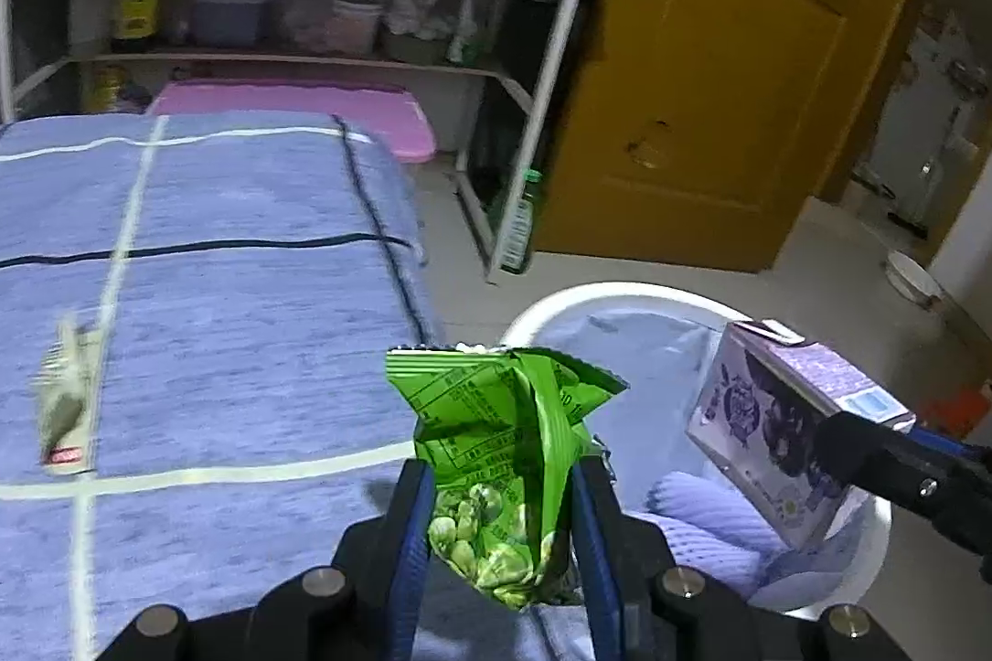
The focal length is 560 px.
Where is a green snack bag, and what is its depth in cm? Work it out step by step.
Pixel: (499, 420)
Edge pixels: (445, 561), (512, 349)
Size in the image = √((512 − 445)² + (561 − 349)²) = 222 px
True size ≈ 5.1 cm
Distance from the camera = focal length × true size ÷ size in the image = 560 × 5.1 ÷ 222 = 12.9 cm
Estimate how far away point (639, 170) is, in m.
1.261
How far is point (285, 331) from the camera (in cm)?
25.4
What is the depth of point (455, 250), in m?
1.293
